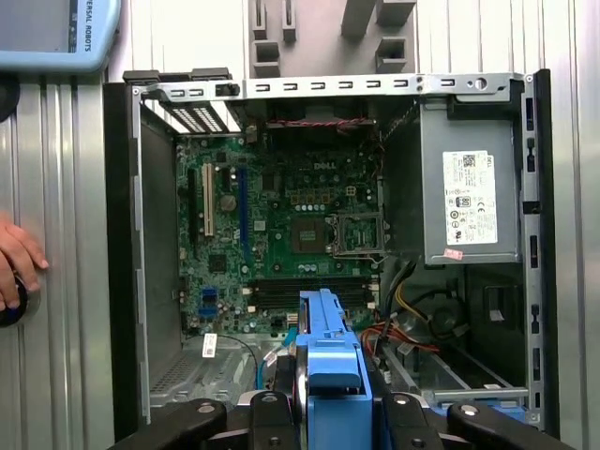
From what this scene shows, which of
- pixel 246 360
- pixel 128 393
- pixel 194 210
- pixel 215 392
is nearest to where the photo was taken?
pixel 128 393

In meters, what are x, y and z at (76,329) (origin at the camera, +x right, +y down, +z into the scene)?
(-0.287, 0.128, 0.472)

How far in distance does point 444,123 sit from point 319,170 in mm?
173

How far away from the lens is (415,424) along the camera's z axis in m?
0.10

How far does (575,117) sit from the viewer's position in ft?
1.54

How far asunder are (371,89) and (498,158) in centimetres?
12.2

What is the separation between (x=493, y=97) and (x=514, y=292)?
0.528ft

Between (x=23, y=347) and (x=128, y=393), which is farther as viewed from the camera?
(x=23, y=347)

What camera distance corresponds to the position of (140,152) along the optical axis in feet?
0.99

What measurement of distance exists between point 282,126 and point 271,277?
0.665 ft

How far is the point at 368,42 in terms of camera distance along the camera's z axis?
463 mm

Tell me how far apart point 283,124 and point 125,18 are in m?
0.32

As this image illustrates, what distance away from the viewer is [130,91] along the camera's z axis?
0.983ft

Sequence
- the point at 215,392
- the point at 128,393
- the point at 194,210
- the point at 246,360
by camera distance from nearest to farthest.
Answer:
the point at 128,393, the point at 215,392, the point at 246,360, the point at 194,210

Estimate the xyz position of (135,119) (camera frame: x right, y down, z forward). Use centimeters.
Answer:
(-13.5, -9.0, 30.1)

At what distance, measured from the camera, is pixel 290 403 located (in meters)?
0.12

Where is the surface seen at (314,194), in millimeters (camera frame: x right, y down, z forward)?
(17, -43, 451)

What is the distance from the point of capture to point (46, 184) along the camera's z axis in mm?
472

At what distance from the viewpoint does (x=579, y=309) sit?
469 mm

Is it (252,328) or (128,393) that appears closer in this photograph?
(128,393)

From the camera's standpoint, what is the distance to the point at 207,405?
10.6 centimetres

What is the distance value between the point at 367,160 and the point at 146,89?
0.846 ft

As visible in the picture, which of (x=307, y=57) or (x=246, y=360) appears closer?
(x=246, y=360)
